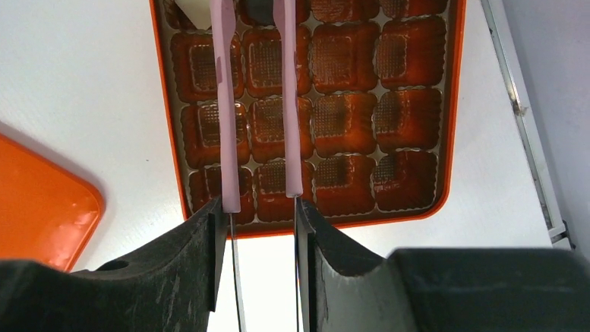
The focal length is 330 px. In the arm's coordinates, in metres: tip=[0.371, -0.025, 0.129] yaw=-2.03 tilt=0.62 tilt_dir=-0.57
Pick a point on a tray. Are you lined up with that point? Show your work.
Tray: at (380, 31)
Spot straight below the gripper: (257, 163)
Offset right in the image ≈ 0.080 m
Offset up in the image ≈ 0.085 m
Image right, in the arm's axes = (cos(yaw), sin(yaw)) = (cos(-2.03), sin(-2.03)) = (-0.443, -0.896)
Image up, in the arm's axes = (-sin(yaw), cos(yaw)) = (0.896, -0.443)
Move = offset right · image right + offset up · image up = 0.080 · (-0.443, -0.896) + 0.085 · (0.896, -0.443) = (0.041, -0.109) m
Goal = tip + move = (0.371, -0.025) + (0.041, -0.109) = (0.412, -0.134) m
Distance to move = √(0.041² + (-0.109)²) = 0.116 m
Lined up (within 0.02 m)? 0.116 ≥ 0.02, so no
